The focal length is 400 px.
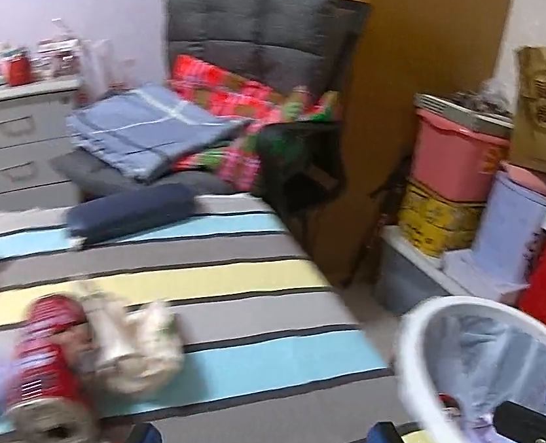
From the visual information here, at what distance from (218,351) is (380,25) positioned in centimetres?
90.9

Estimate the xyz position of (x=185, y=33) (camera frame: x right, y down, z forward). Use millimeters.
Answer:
(-198, -460, 868)

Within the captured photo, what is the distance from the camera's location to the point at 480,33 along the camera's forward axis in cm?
100.6

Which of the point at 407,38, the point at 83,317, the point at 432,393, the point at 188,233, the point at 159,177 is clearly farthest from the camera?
the point at 407,38

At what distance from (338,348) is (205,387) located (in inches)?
4.13

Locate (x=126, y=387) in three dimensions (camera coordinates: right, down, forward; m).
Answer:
(-0.082, 0.088, 0.197)

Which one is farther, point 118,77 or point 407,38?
point 118,77

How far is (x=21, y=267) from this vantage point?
31.7cm

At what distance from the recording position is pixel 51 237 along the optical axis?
366 millimetres

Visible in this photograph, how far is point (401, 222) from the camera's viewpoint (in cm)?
115.1

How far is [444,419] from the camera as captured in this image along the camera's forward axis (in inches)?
8.49

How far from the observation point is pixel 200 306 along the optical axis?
0.997 feet

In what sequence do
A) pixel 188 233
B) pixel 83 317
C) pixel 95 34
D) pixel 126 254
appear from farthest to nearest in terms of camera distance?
pixel 95 34 → pixel 188 233 → pixel 126 254 → pixel 83 317

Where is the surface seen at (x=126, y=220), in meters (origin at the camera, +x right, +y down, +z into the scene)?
(-0.145, -0.006, 0.383)

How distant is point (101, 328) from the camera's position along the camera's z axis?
203 mm

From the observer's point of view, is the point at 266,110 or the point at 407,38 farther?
the point at 407,38

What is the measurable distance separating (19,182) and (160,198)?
0.853 m

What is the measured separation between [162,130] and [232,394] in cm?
65.4

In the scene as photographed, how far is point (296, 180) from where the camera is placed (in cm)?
92.5

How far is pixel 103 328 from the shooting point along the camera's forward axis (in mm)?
203

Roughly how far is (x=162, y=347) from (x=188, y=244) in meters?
0.173

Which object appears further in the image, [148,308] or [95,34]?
[95,34]

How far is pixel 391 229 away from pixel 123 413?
1.068m
